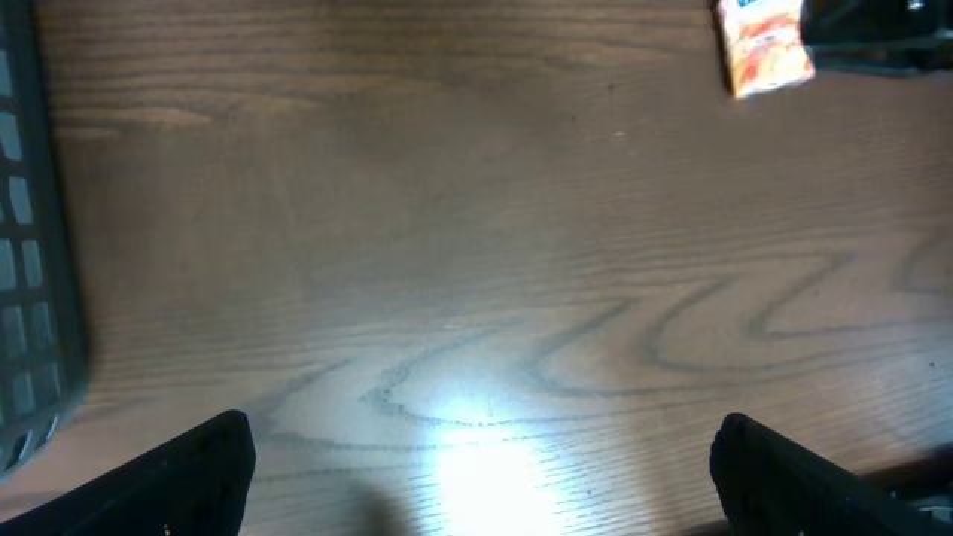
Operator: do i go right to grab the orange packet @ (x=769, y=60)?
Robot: Yes
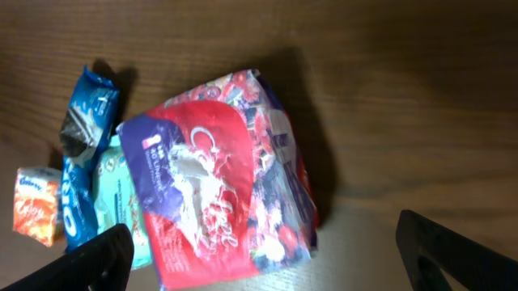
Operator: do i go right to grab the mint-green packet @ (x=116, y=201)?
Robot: No
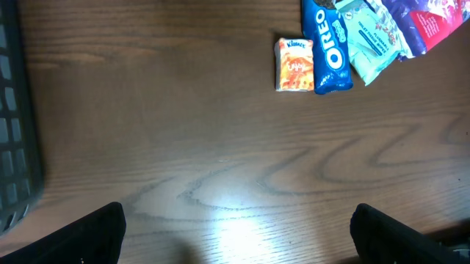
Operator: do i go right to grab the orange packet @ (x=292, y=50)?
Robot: Yes
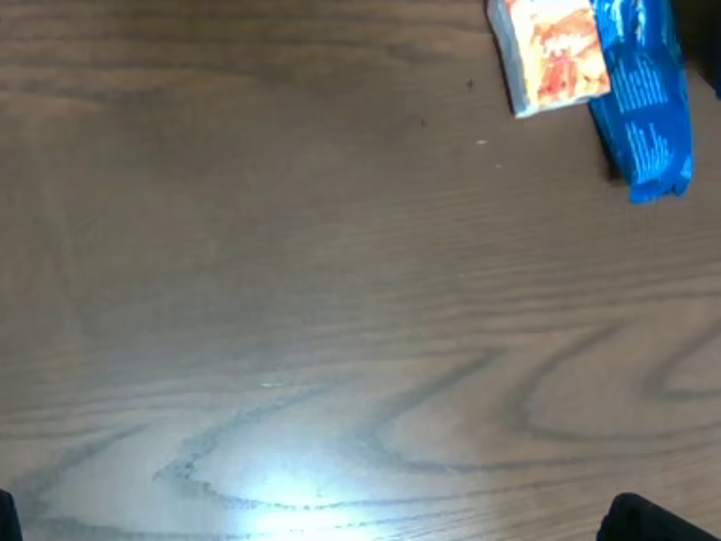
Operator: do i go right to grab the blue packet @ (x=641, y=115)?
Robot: Yes
